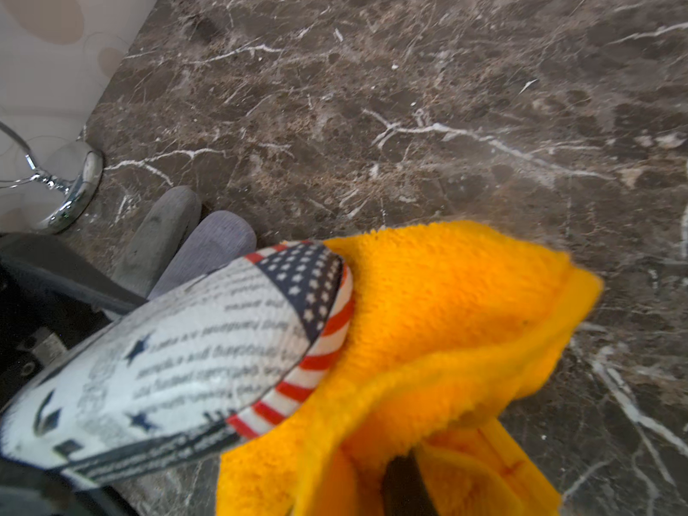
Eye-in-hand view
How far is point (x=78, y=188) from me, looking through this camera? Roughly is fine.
0.46 m

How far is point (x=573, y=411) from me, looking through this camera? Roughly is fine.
0.17 m

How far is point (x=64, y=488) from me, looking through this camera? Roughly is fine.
0.10 m

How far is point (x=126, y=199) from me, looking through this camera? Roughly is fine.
0.43 m

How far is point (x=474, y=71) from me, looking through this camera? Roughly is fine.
0.27 m

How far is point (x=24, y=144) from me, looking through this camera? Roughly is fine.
0.45 m

